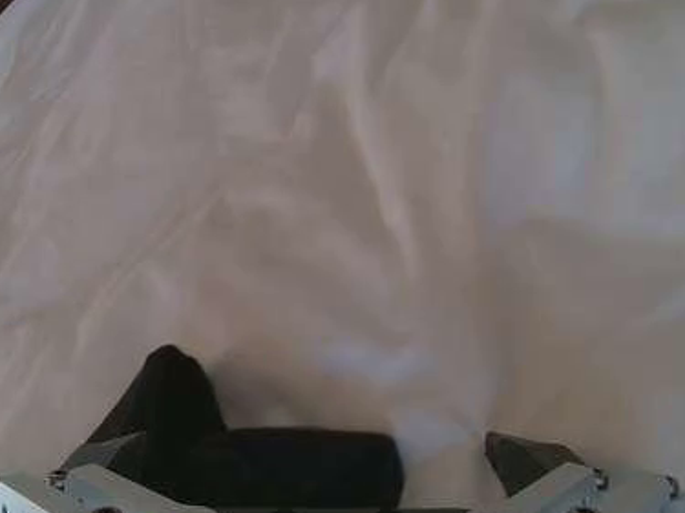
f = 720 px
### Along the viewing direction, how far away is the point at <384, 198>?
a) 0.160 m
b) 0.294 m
b

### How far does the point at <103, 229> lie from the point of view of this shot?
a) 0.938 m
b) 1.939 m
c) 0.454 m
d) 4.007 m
c

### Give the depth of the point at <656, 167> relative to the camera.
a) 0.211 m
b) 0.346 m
a

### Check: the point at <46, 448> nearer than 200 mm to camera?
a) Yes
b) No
b

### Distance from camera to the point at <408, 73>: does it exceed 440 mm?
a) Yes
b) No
b

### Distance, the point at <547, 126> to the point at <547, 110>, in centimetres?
0.7 cm

